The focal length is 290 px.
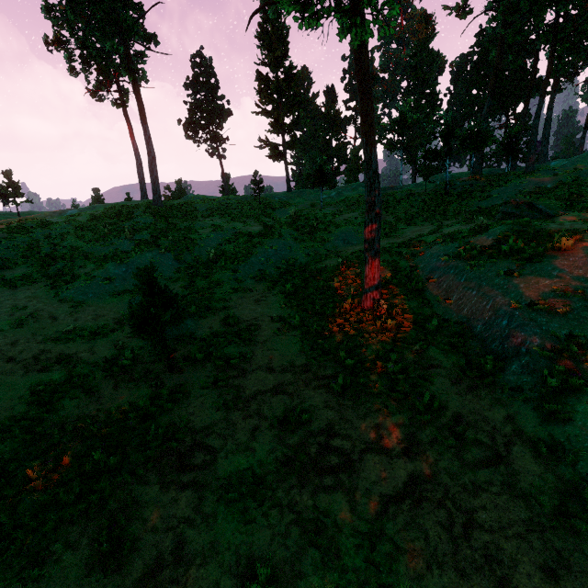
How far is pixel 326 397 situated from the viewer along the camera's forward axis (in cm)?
820

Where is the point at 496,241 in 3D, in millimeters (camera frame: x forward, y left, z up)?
(11695, -8059, 2102)

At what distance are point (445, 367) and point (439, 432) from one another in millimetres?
2413

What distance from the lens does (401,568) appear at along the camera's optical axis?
4.57 meters

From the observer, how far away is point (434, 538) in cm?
488

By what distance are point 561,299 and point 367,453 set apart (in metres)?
7.09

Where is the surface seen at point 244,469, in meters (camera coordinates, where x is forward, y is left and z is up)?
(6.31, 1.05, -3.78)

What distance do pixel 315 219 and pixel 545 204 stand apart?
14872 millimetres

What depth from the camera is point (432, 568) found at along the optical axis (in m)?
4.53

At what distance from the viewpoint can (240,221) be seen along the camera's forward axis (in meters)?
26.5

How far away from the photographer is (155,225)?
23859 mm

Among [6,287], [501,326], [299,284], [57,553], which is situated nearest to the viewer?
[57,553]

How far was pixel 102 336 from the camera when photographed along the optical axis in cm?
1178

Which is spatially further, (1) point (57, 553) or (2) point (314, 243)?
(2) point (314, 243)

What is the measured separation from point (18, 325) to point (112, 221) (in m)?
16.6

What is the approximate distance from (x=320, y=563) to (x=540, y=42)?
48203 millimetres

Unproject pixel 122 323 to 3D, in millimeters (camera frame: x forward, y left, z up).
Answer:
(12883, 7508, -1308)

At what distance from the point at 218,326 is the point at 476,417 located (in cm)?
958

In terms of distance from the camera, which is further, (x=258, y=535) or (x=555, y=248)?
(x=555, y=248)

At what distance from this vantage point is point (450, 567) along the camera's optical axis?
14.8 feet

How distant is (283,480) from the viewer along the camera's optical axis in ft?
19.8

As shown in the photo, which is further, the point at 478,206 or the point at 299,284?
the point at 478,206

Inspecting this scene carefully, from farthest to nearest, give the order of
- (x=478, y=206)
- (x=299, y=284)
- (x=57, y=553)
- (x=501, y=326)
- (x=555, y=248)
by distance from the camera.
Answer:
(x=478, y=206)
(x=299, y=284)
(x=555, y=248)
(x=501, y=326)
(x=57, y=553)
